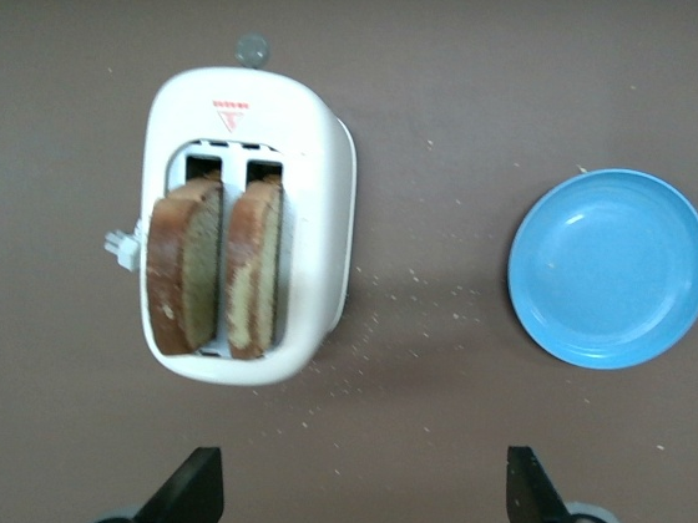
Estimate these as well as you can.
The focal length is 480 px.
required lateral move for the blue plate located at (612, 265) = Right
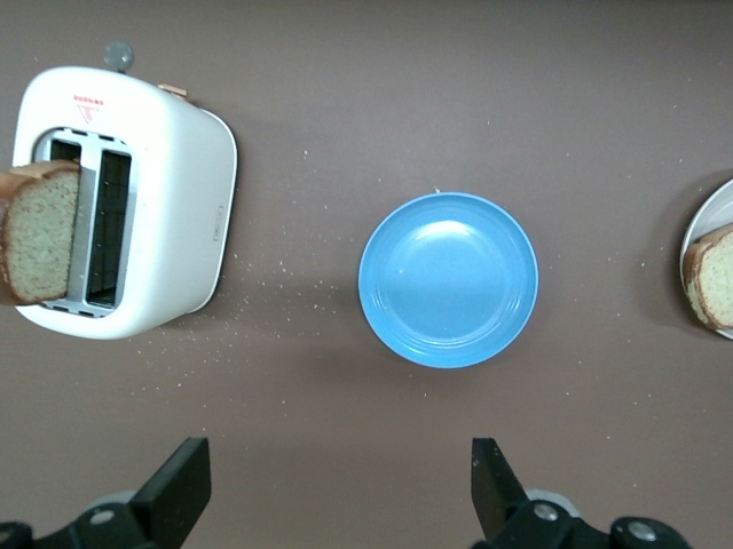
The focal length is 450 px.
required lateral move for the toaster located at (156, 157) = Left
